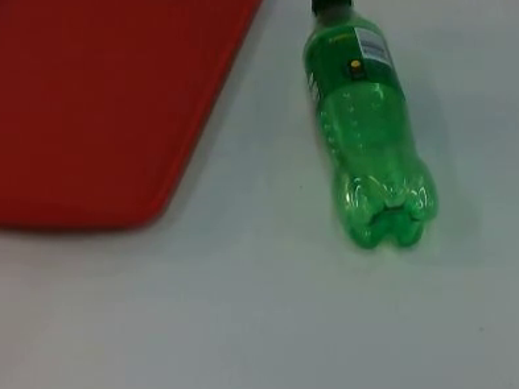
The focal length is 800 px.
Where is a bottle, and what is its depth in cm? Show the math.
Pixel: (384, 190)
Edges: (321, 128), (405, 100)
Apparent span = sqrt((405 - 321)^2 + (128 - 100)^2) = 89 px
Actual span: about 5.6 cm
Distance = focal length * actual span / apparent span = 800 * 5.6 / 89 = 50.3 cm
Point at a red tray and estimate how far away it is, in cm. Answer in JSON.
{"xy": [58, 78], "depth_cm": 60.4}
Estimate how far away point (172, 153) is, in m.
0.549
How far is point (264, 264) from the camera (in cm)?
49.1
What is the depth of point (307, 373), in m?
0.441
